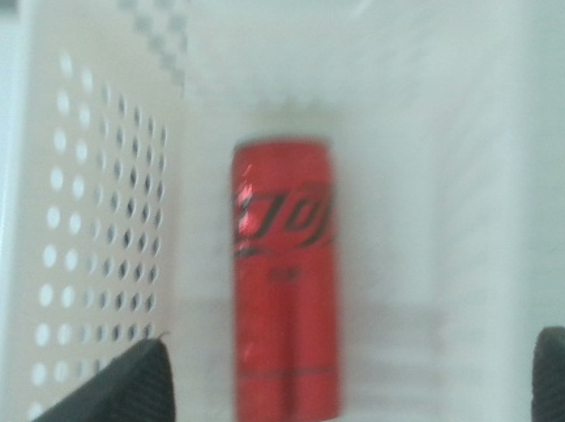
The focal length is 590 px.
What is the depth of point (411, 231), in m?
0.314
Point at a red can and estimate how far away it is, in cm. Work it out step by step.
Location: (286, 284)
Edges: (234, 282), (337, 280)
Size in pixels = √((337 − 234)² + (282 − 280)²) = 103 px
Physical size ≈ 4.7 cm
Distance from the camera = focal length × physical size / size in pixels = 590 × 4.7 / 103 = 26.9 cm
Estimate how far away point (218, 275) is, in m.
0.319
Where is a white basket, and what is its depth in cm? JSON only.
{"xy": [86, 252], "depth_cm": 23.5}
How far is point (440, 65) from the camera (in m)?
0.278
